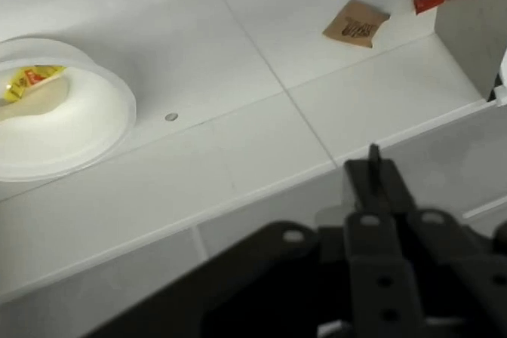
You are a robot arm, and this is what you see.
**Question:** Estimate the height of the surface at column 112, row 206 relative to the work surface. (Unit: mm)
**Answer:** around 52 mm

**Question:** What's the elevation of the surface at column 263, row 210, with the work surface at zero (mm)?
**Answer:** around 118 mm

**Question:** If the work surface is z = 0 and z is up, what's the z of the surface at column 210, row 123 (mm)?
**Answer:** around 0 mm

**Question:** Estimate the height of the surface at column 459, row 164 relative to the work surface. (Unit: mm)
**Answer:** around 146 mm

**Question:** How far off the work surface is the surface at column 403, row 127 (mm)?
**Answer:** around 91 mm

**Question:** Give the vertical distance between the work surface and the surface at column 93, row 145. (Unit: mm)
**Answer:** around 45 mm

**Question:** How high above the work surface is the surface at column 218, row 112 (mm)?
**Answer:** around 0 mm

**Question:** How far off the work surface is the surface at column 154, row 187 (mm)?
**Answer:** around 49 mm

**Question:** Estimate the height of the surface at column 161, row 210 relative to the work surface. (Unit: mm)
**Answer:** around 76 mm

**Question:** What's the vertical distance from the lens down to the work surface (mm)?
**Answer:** around 351 mm

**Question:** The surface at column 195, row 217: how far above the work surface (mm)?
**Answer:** around 98 mm

